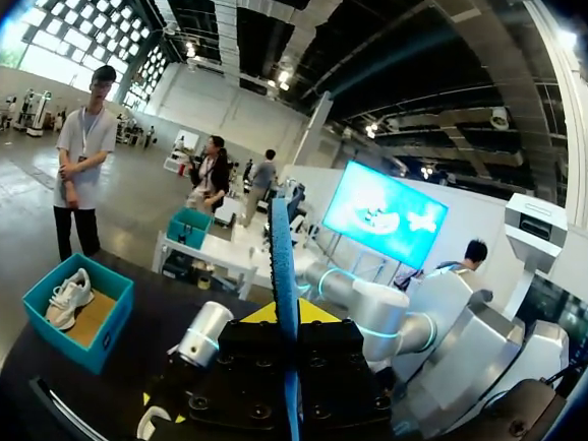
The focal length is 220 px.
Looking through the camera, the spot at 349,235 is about 1.9m away.
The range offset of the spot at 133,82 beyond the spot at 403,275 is 2.4m.
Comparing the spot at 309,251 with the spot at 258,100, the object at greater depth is the spot at 258,100.
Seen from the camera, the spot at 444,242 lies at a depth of 2.4m.
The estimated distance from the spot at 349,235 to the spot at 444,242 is 1.6m.
